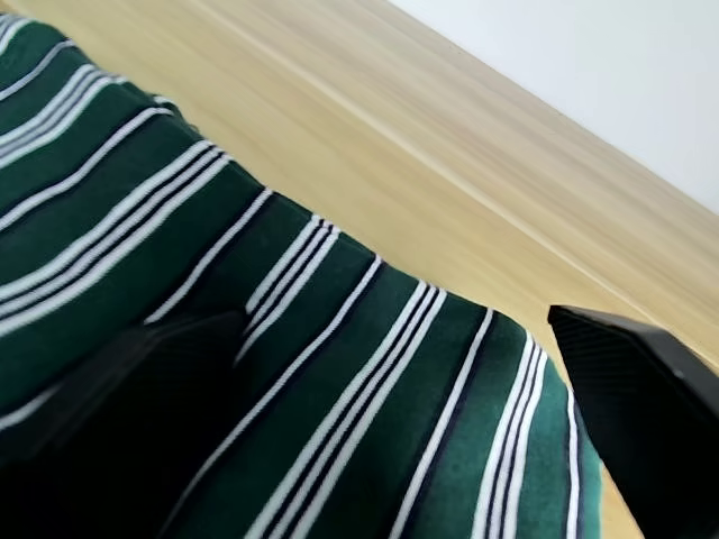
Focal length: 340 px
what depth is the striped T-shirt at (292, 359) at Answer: 0.098 m
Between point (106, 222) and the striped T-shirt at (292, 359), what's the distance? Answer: 0.071 m
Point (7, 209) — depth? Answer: 0.100 m
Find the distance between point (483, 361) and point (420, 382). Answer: 0.025 m
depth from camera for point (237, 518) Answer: 0.079 m
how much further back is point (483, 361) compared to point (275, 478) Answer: 0.030 m
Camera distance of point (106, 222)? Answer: 0.104 m
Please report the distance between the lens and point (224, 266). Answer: 0.105 m
